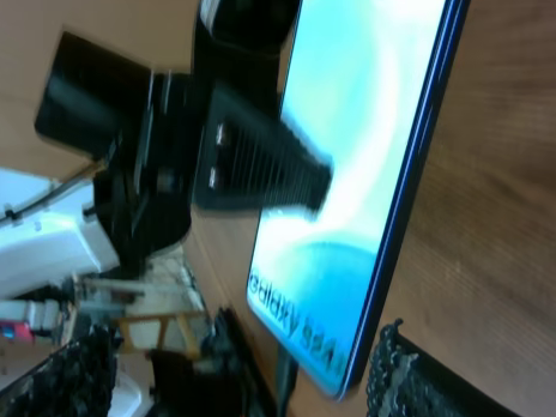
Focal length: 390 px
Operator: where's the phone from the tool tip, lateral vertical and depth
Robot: Go 4.1 centimeters to the right, 6.8 centimeters up and 6.5 centimeters forward.
